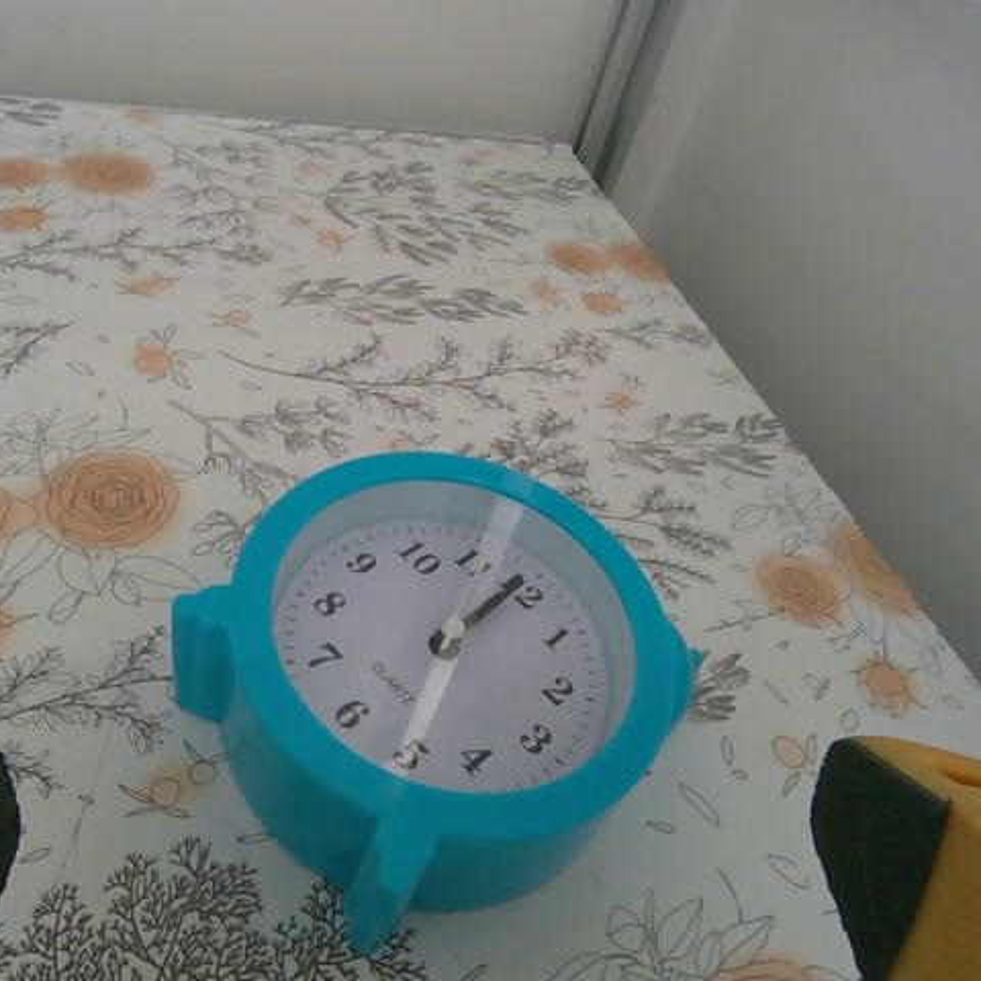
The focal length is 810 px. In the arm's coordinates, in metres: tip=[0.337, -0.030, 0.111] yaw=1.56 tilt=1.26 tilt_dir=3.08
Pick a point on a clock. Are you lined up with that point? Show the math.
Clock: at (440, 675)
Spot straight below the gripper: below the image
Offset right in the image ≈ 0.018 m
Offset up in the image ≈ 0.061 m
Image right, in the arm's axes = (cos(yaw), sin(yaw)) = (cos(1.56), sin(1.56)) = (0.011, 1.000)
Image up, in the arm's axes = (-sin(yaw), cos(yaw)) = (-1.000, 0.011)
Move = offset right × image right + offset up × image up = 0.018 × (0.011, 1.000) + 0.061 × (-1.000, 0.011) = (-0.061, 0.019) m
Target = tip + move = (0.337, -0.030) + (-0.061, 0.019) = (0.276, -0.011) m
Length of the move = √((-0.061)² + 0.019²) = 0.064 m
Lined up (within 0.02 m)? 0.064 ≥ 0.02, so no
